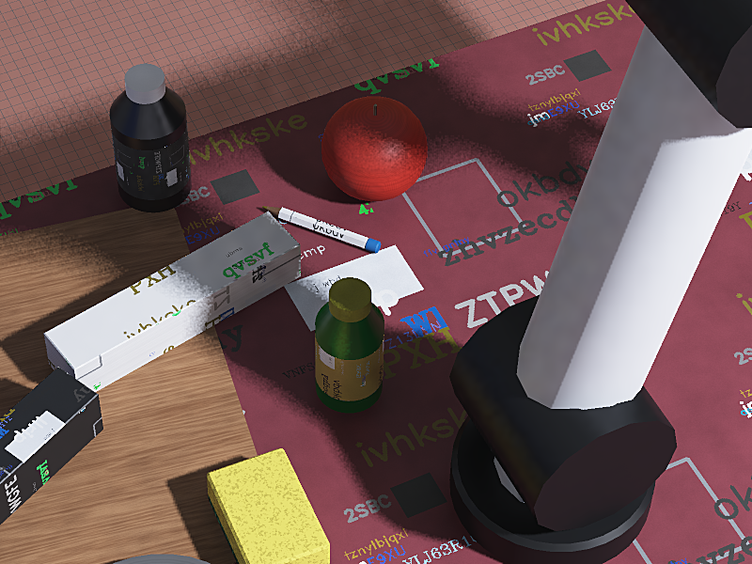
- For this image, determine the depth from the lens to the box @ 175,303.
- 150 centimeters.
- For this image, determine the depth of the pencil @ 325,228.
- 158 centimeters.
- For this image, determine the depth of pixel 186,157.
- 158 centimeters.
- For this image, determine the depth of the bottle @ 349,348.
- 143 centimeters.
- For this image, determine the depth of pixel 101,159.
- 249 centimeters.
